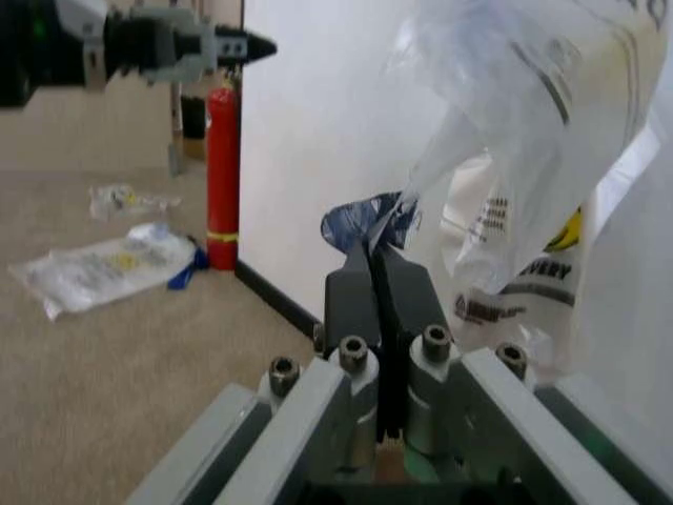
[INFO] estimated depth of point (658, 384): 42.9 centimeters
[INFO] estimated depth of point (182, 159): 219.5 centimeters
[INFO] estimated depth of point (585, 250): 44.3 centimeters
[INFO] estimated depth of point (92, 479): 51.7 centimeters
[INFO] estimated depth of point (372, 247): 13.6 centimeters
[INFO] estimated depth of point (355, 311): 10.4 centimeters
